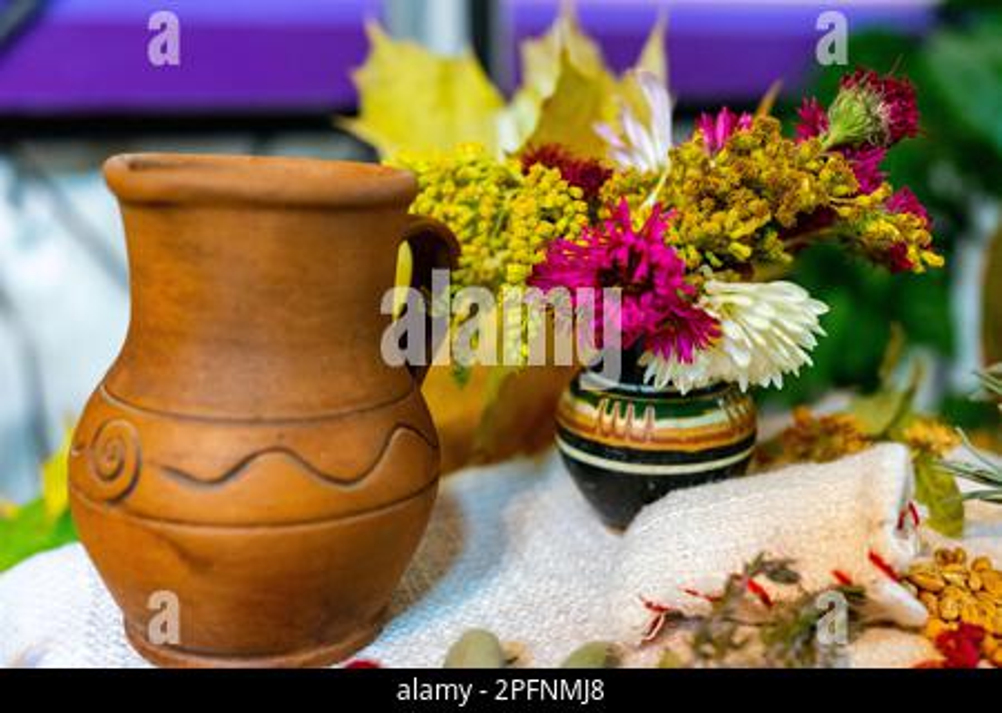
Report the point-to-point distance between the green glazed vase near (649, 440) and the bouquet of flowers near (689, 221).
Estimated: 10.8 centimeters.
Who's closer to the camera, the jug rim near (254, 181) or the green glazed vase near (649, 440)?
Going with the jug rim.
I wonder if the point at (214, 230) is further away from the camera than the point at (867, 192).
Nope.
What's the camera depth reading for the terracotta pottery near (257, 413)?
It's roughly 62.5 centimeters from the lens.
